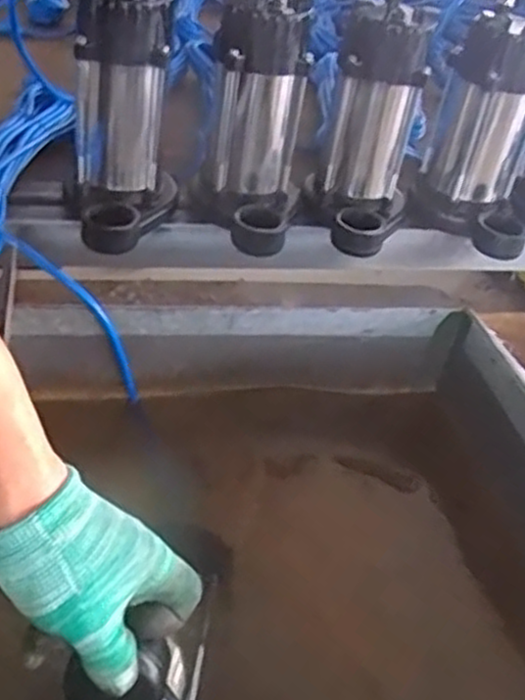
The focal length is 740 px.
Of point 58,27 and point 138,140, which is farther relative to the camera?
point 58,27

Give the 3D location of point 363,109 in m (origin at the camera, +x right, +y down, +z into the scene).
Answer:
(0.105, -0.251, 0.750)

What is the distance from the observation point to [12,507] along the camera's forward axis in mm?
366

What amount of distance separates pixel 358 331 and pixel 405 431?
131mm

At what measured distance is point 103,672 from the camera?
39.2 cm

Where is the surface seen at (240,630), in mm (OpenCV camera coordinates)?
(-16, 198, 549)

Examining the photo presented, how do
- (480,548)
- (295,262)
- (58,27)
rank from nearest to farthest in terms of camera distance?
(480,548)
(295,262)
(58,27)

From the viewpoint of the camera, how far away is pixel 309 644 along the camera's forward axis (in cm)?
56.3

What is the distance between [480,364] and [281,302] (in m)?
0.199

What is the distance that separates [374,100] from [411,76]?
0.150ft

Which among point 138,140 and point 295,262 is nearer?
point 138,140

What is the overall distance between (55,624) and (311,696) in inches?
9.89

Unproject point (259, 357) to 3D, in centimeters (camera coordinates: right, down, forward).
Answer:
(-0.3, 0.6, 72.8)

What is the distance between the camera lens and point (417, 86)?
717 mm

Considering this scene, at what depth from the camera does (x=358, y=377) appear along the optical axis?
77.2cm

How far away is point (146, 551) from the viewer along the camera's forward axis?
41.0 centimetres

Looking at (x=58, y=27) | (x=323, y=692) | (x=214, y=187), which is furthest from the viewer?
(x=58, y=27)

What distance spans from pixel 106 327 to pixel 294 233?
268 mm

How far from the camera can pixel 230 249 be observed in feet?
2.654

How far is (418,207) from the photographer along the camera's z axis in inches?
33.75

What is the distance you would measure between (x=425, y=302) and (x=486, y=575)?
9.90 inches

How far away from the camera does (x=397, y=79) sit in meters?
0.700

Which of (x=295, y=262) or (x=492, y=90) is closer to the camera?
(x=492, y=90)
